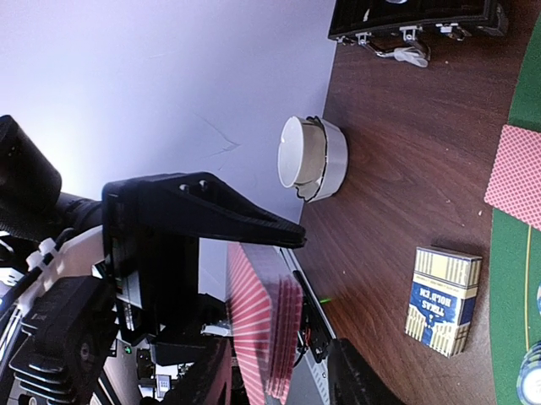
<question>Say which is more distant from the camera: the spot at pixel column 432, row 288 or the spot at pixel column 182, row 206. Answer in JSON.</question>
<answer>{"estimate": "spot at pixel column 432, row 288"}</answer>
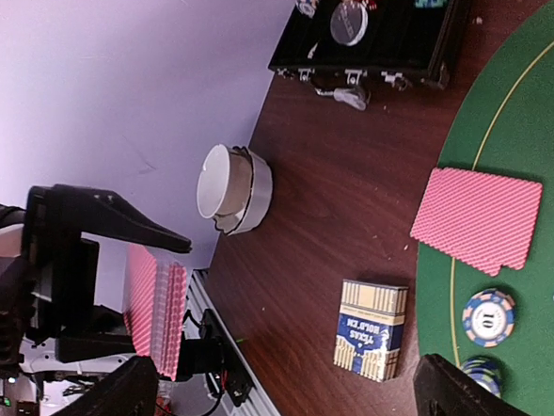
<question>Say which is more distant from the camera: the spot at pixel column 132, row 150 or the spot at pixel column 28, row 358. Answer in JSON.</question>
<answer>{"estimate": "spot at pixel column 132, row 150"}</answer>
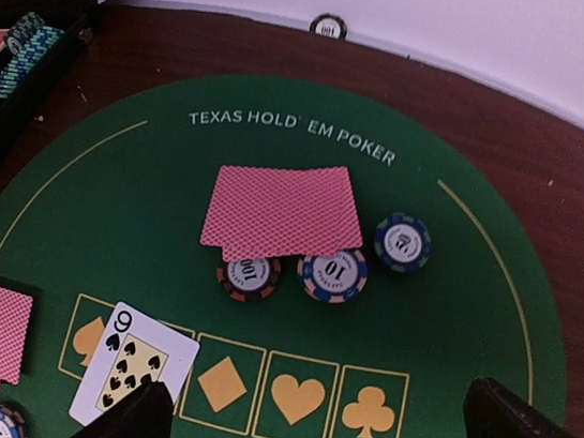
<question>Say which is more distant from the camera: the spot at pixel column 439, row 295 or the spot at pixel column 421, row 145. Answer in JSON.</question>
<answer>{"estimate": "spot at pixel column 421, row 145"}</answer>
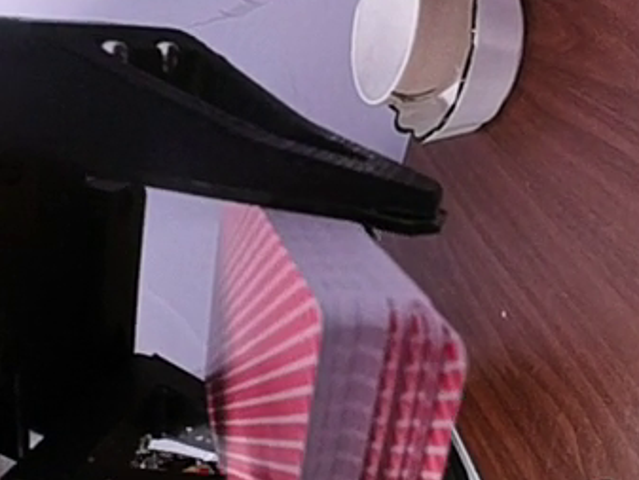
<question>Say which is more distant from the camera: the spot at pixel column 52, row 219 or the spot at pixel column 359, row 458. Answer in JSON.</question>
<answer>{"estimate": "spot at pixel column 52, row 219"}</answer>
